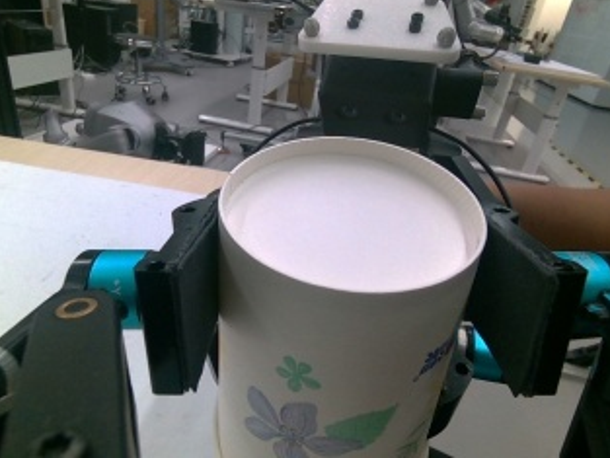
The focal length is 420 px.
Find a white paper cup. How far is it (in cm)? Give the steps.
Location: (351, 227)
Opposite edges: (222, 296), (465, 299)
Size in the image = √((465 − 222)² + (299 − 296)²) = 243 px
Actual size ≈ 4.6 cm
Depth = focal length × actual size / size in the image = 420 × 4.6 / 243 = 8.0 cm
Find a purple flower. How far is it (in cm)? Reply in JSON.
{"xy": [289, 425], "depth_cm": 8.3}
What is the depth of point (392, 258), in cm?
7.6
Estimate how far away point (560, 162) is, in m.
2.850
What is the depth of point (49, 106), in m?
2.362
